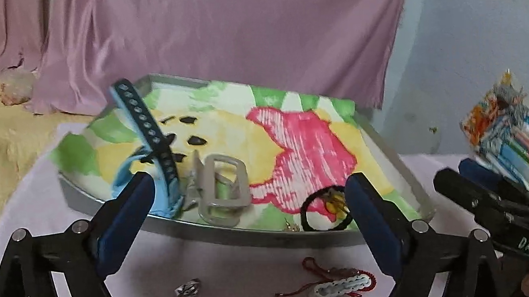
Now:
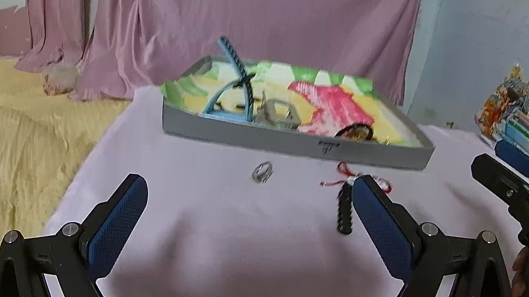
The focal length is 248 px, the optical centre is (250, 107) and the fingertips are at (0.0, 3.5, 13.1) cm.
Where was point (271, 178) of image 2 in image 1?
[203, 295]
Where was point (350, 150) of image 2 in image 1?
[319, 240]
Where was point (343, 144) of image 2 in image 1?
[310, 236]
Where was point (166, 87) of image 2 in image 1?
[64, 148]
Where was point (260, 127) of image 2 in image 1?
[182, 222]
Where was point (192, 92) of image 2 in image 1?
[113, 137]
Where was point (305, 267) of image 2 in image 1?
out of view
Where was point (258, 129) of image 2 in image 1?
[179, 224]
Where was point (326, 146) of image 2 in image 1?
[283, 241]
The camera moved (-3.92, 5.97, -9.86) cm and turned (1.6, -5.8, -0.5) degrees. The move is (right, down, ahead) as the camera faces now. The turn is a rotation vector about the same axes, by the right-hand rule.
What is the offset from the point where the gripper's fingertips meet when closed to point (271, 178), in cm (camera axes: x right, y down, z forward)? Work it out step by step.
Match in image 1: (203, 295)
Lens distortion: too large to triangulate
Estimated depth ≈ 22.7 cm
Right of the camera ≈ 2.0 cm
Down from the camera ≈ 6.8 cm
Offset = (right, down, depth) - fingertips = (2.0, 6.8, 22.7) - (0.0, 3.5, 13.1) = (2.0, 3.3, 9.6) cm
Between the fingers? no
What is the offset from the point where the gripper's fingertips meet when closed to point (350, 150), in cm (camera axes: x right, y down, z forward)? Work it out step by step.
Match in image 1: (319, 240)
Lens distortion: too large to triangulate
Estimated depth ≈ 25.3 cm
Right of the camera ≈ 11.0 cm
Down from the camera ≈ 4.8 cm
Offset = (right, down, depth) - fingertips = (11.0, 4.8, 25.3) - (0.0, 3.5, 13.1) = (11.0, 1.3, 12.2) cm
Between the fingers? no
